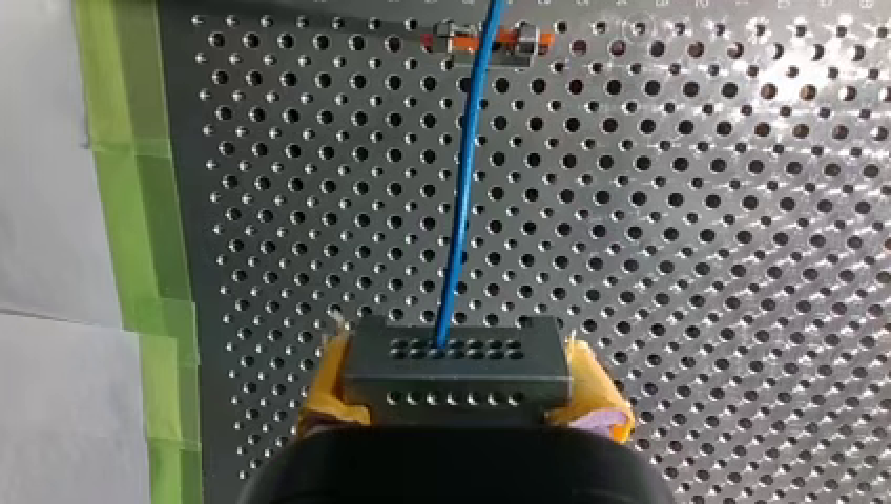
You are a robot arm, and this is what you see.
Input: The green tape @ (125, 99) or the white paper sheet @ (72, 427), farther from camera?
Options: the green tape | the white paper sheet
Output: the white paper sheet
